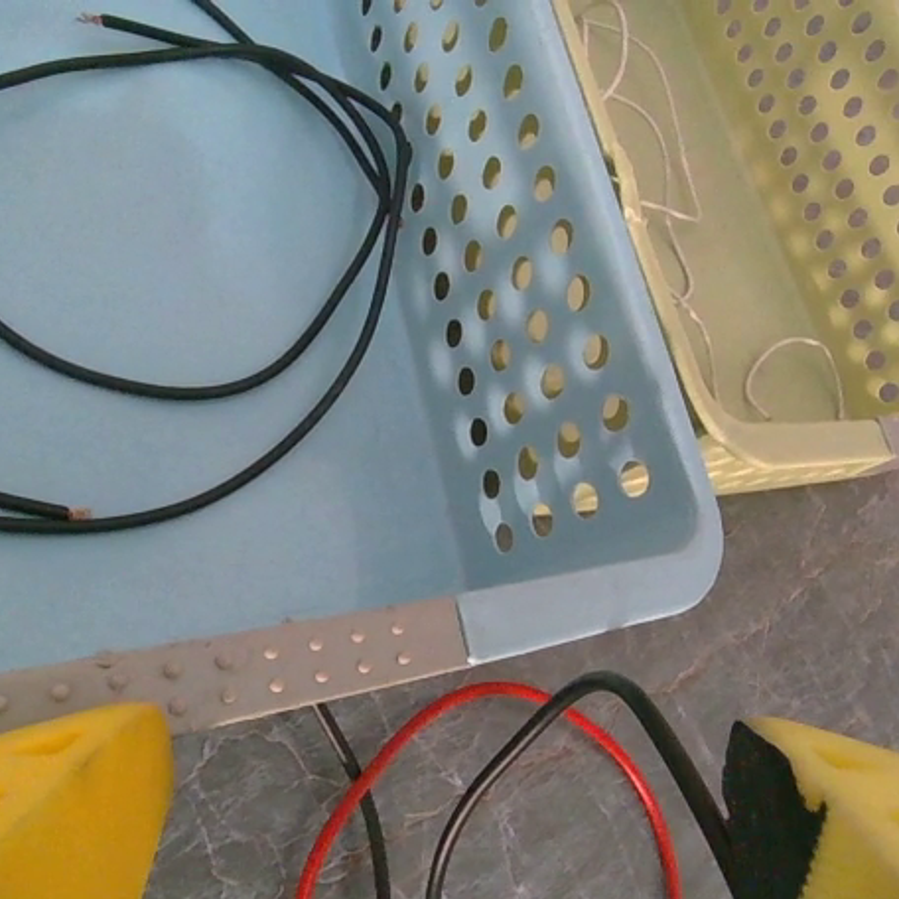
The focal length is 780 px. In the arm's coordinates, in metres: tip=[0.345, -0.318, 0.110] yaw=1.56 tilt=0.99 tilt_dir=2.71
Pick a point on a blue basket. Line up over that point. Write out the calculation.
Blue basket: at (158, 217)
Spot straight below the gripper: (220, 788)
Offset right in the image ≈ -0.033 m
Offset up in the image ≈ 0.141 m
Image right, in the arm's axes = (cos(yaw), sin(yaw)) = (cos(1.56), sin(1.56)) = (0.011, 1.000)
Image up, in the arm's axes = (-sin(yaw), cos(yaw)) = (-1.000, 0.011)
Move = offset right · image right + offset up · image up = -0.033 · (0.011, 1.000) + 0.141 · (-1.000, 0.011) = (-0.141, -0.031) m
Target = tip + move = (0.345, -0.318) + (-0.141, -0.031) = (0.204, -0.349) m
Distance to move = √((-0.141)² + (-0.031)²) = 0.144 m
Lined up to begin with (within 0.02 m)? 0.144 ≥ 0.02, so no
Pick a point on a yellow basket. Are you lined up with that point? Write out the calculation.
Yellow basket: at (864, 326)
Spot straight below the gripper: (220, 788)
Offset right in the image ≈ 0.247 m
Offset up in the image ≈ 0.184 m
Image right, in the arm's axes = (cos(yaw), sin(yaw)) = (cos(1.56), sin(1.56)) = (0.011, 1.000)
Image up, in the arm's axes = (-sin(yaw), cos(yaw)) = (-1.000, 0.011)
Move = offset right · image right + offset up · image up = 0.247 · (0.011, 1.000) + 0.184 · (-1.000, 0.011) = (-0.181, 0.249) m
Target = tip + move = (0.345, -0.318) + (-0.181, 0.249) = (0.164, -0.069) m
Distance to move = √((-0.181)² + 0.249²) = 0.308 m
Lined up (within 0.02 m)? 0.308 ≥ 0.02, so no
